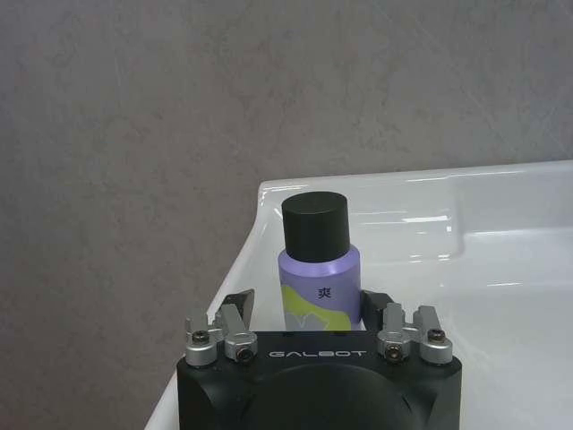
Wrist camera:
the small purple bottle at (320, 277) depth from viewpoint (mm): 173
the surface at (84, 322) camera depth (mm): 549
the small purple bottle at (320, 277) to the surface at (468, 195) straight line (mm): 270
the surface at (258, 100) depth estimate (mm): 387
